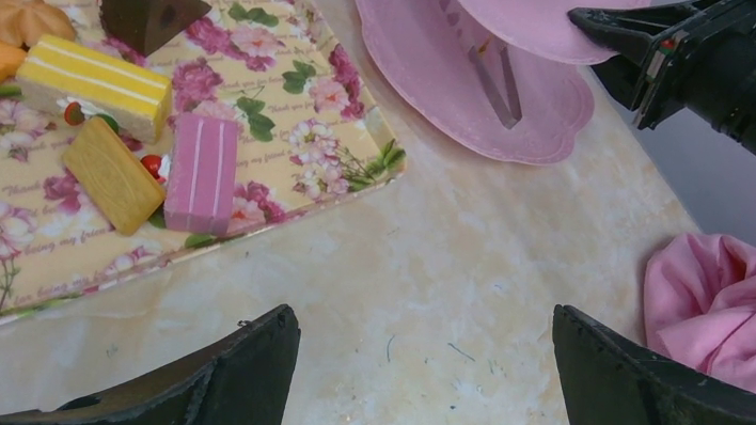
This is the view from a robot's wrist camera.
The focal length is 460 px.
Query: Bucketing x into two bins where bin 0 is the left half, which does the biscuit @ (113, 174) fall in, column 0 or column 1?
Result: column 0
Query: Treated as a south-up map, would the pink wafer @ (202, 172) lie to the south of the yellow cake slice @ (95, 87)?
Result: no
